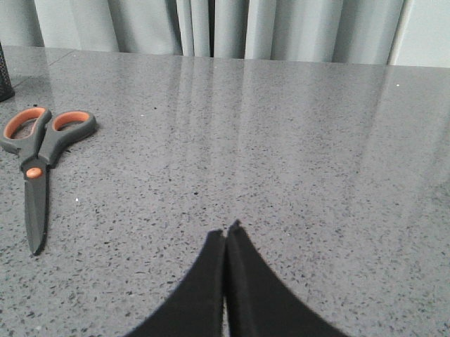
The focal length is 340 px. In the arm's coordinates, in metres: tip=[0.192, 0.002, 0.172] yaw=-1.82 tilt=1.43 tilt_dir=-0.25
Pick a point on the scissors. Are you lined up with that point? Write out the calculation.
Scissors: pixel (39, 150)
Where the gripper would land if it went straight down: below the image
Offset right in the image ≈ -0.152 m
Offset up in the image ≈ 0.169 m
Image right, in the arm's axes = (cos(yaw), sin(yaw)) = (cos(-1.82), sin(-1.82)) = (-0.247, -0.969)
Image up, in the arm's axes = (-sin(yaw), cos(yaw)) = (0.969, -0.247)
Move = offset right × image right + offset up × image up = -0.152 × (-0.247, -0.969) + 0.169 × (0.969, -0.247) = (0.201, 0.106) m
Goal = tip + move = (0.192, 0.002) + (0.201, 0.106) = (0.393, 0.108) m
Length of the move = √(0.201² + 0.106²) = 0.227 m
Lined up (within 0.02 m)? 0.227 ≥ 0.02, so no
